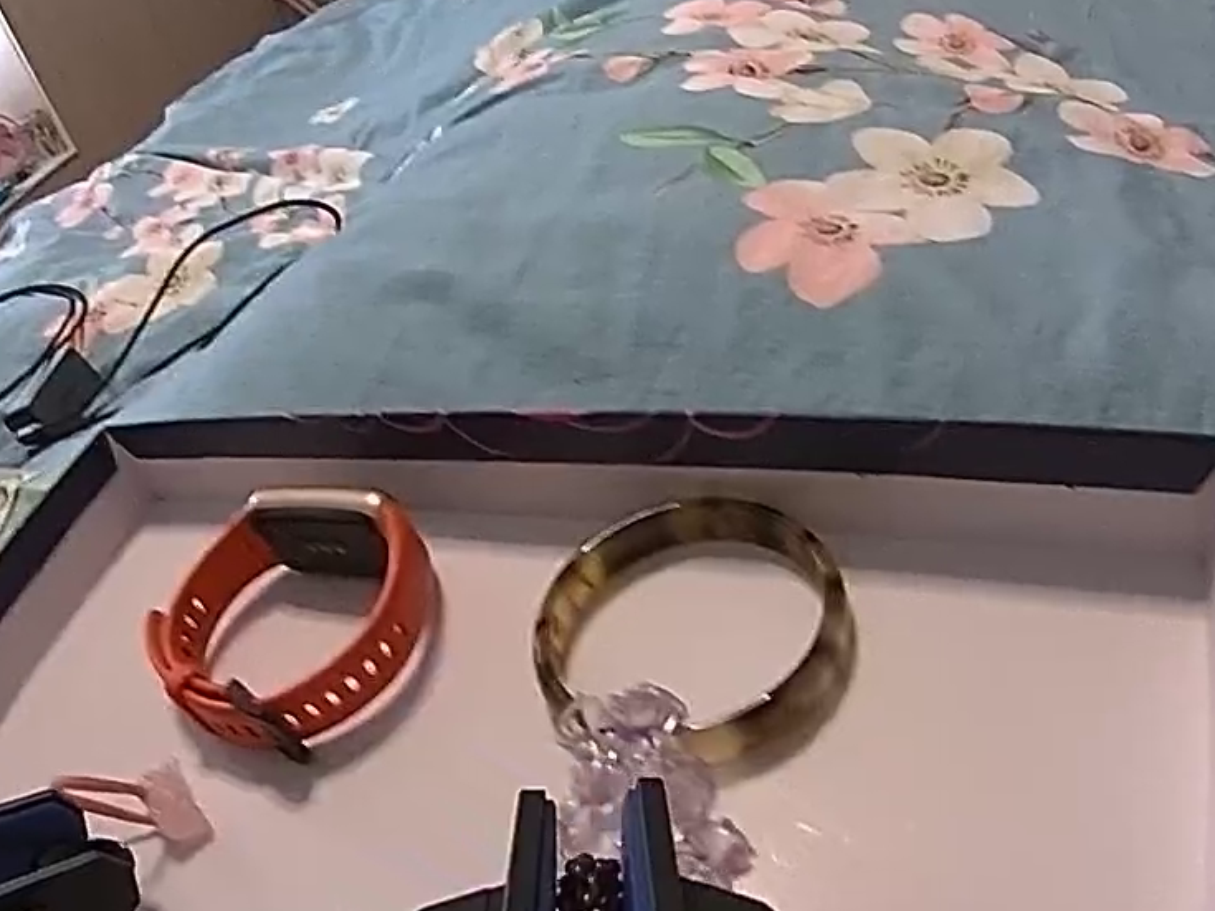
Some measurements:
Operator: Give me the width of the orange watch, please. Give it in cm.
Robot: 6.5 centimeters.
